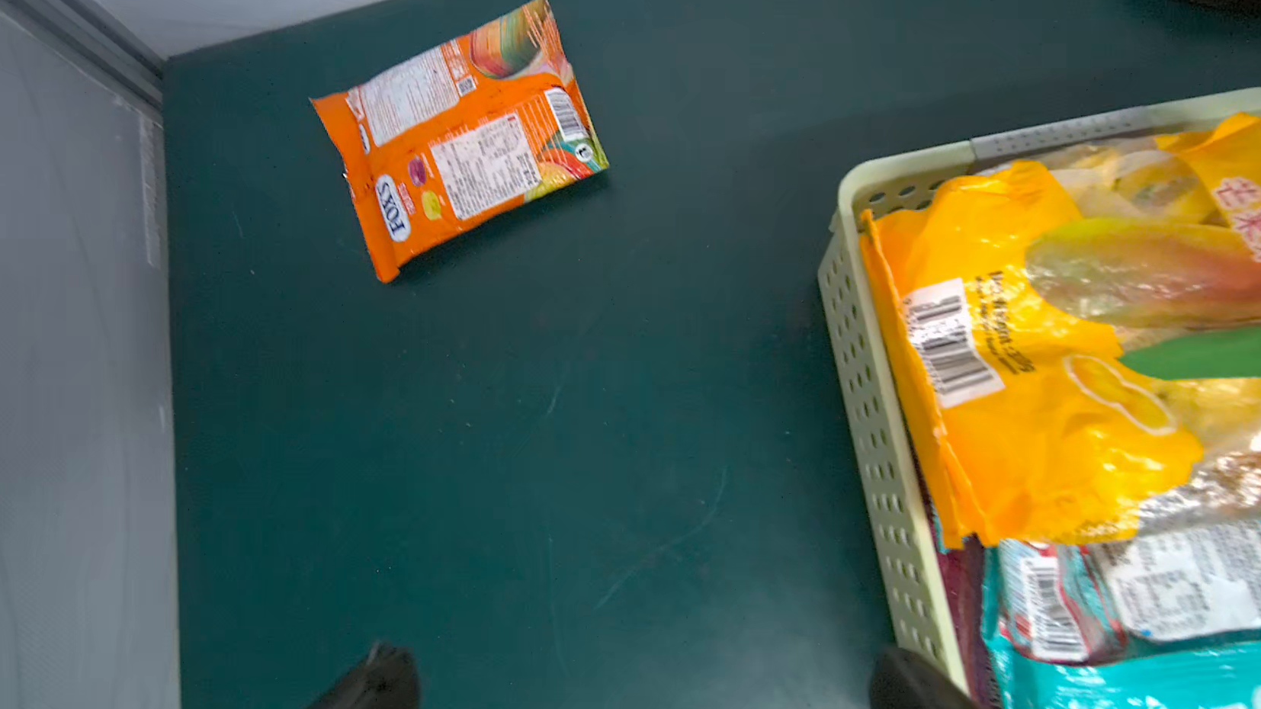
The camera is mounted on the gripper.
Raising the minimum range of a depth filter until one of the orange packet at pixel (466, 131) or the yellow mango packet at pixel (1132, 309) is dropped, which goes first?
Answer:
The yellow mango packet
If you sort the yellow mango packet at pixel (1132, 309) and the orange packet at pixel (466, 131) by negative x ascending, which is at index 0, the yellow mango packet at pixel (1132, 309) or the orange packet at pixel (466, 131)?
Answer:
The yellow mango packet
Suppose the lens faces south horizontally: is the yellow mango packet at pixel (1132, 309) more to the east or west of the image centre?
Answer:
West
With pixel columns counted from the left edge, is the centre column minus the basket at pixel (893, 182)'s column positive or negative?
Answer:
Negative
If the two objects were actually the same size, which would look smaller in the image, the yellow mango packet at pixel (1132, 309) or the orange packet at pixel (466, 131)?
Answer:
The orange packet
